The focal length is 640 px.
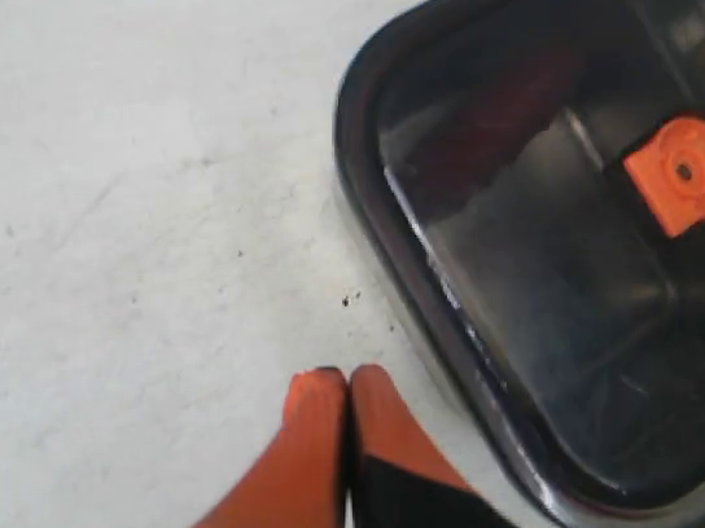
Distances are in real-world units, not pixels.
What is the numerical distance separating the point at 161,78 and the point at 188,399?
114 mm

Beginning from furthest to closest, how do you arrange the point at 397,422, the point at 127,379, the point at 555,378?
the point at 555,378
the point at 127,379
the point at 397,422

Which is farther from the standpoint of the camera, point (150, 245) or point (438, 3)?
point (150, 245)

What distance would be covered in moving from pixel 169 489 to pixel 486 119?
167 mm

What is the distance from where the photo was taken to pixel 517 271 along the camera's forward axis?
249 mm

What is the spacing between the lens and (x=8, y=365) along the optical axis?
0.203 metres

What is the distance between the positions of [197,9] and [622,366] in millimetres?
211

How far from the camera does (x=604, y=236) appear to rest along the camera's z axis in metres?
0.259

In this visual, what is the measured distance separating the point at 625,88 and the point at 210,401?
189 mm

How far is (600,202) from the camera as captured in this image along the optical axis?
0.260 meters

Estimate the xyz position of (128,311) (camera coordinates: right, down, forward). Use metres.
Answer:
(-0.075, 0.016, 0.214)

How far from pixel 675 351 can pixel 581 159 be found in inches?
3.31

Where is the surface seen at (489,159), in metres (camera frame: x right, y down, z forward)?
(0.051, -0.039, 0.240)

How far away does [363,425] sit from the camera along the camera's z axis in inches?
3.69

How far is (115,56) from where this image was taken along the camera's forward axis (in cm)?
22.4

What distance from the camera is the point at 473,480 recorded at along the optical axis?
233 millimetres

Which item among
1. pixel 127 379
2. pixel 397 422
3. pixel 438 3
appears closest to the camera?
pixel 397 422

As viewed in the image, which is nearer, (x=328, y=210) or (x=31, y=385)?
(x=31, y=385)

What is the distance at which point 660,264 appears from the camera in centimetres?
26.0

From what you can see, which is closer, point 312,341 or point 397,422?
point 397,422

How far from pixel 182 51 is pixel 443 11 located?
10.1 cm

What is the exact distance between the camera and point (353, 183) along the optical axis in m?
0.159

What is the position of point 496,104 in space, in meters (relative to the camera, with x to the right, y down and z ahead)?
(0.052, -0.058, 0.231)
